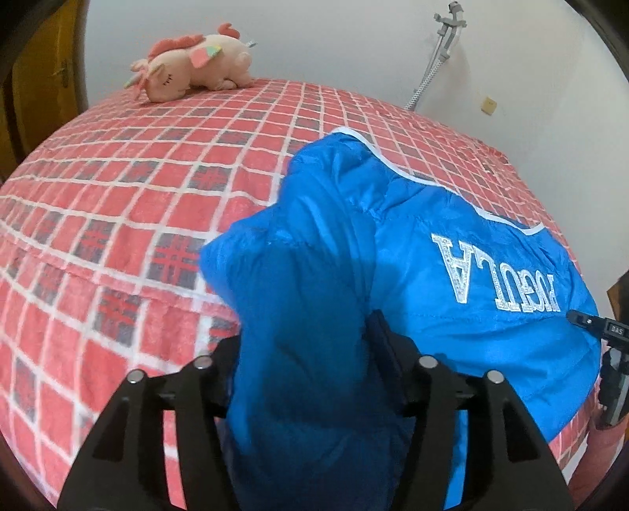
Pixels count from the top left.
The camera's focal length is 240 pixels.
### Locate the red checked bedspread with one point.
(x=118, y=197)

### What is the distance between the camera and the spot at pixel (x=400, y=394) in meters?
0.065 m

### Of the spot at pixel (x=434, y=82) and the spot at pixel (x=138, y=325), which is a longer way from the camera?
The spot at pixel (x=434, y=82)

